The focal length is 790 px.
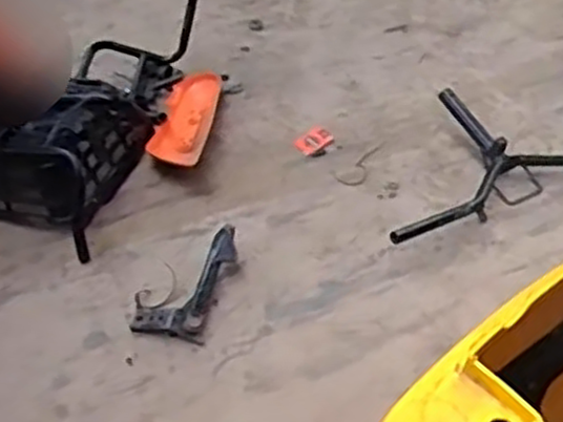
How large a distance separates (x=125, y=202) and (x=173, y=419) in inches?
17.54

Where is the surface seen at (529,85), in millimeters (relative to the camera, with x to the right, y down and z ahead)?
(527, -267, 1652)

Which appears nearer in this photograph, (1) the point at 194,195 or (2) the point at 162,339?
(2) the point at 162,339

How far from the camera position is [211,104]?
1.627 metres

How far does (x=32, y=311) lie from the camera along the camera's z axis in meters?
1.215

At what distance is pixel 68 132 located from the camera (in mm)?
1333

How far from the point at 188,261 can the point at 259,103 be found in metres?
0.474

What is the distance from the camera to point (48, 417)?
3.586 ft

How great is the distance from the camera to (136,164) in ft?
4.869

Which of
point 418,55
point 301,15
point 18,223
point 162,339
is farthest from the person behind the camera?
point 301,15

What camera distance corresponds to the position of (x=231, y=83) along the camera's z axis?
5.489 ft

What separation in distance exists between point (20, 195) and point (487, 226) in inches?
31.13

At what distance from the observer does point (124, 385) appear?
1.127 metres

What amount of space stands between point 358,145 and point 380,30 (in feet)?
1.474

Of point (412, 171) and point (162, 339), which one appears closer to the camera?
point (162, 339)

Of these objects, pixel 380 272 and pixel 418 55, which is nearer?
pixel 380 272

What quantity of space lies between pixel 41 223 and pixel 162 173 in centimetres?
23.0

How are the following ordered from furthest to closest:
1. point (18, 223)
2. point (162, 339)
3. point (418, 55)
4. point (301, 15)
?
point (301, 15) > point (418, 55) > point (18, 223) > point (162, 339)

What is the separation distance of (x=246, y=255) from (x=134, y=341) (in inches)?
8.80

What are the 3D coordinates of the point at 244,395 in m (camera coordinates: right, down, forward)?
(-0.052, 0.257, 1.107)

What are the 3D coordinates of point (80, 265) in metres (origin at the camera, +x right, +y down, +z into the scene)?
(-0.322, 0.087, 1.288)

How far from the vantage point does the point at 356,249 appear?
4.233ft

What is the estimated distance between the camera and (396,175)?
1.478 metres
